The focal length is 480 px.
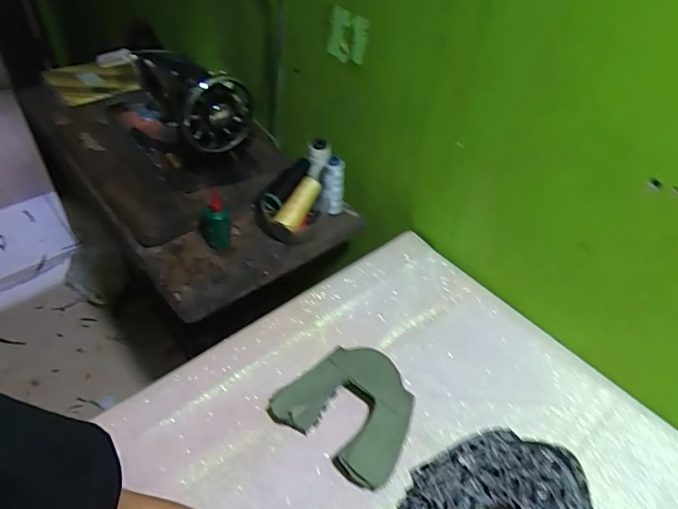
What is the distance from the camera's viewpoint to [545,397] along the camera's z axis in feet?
2.206

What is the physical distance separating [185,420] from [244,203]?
17.71 inches

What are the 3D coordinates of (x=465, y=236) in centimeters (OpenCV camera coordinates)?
(22.0, -3.1, 85.3)

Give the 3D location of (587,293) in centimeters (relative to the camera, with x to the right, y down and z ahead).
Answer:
(35.1, 5.6, 69.9)

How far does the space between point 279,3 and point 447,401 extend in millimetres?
707

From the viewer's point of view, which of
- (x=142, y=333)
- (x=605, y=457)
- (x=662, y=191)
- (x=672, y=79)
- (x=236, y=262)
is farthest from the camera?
(x=142, y=333)

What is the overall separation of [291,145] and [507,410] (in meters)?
0.726

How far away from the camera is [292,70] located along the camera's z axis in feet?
3.155

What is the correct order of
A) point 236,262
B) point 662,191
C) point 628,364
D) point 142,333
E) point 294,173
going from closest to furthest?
point 662,191 < point 628,364 < point 236,262 < point 294,173 < point 142,333

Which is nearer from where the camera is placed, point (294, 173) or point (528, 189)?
point (528, 189)

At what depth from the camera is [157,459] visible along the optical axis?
0.570m

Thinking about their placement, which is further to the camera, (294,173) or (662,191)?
(294,173)

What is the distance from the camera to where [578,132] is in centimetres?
59.1

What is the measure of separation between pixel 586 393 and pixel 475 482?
0.249m

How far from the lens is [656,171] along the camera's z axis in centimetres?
54.2

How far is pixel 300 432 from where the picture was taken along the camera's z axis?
621 millimetres

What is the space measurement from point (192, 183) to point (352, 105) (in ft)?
1.139

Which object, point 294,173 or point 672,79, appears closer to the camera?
point 672,79

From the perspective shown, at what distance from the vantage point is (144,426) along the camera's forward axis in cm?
59.2

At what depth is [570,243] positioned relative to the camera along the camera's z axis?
0.677 m

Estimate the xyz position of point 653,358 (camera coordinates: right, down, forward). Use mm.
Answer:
(420, 139, 663)

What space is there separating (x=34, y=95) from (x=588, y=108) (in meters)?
1.104

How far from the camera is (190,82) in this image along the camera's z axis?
0.806 metres
